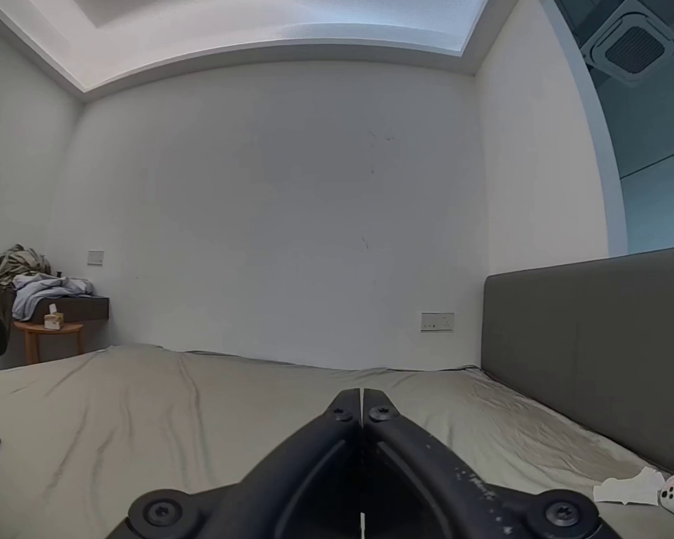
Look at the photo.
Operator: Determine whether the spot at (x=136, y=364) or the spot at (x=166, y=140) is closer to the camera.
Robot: the spot at (x=136, y=364)
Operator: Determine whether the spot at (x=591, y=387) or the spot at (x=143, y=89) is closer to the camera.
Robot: the spot at (x=591, y=387)
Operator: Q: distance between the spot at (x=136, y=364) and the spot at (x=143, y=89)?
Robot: 1.98 meters
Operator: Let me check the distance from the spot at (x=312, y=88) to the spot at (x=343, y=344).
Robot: 1.52 meters
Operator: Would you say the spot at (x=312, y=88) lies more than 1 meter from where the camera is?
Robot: yes
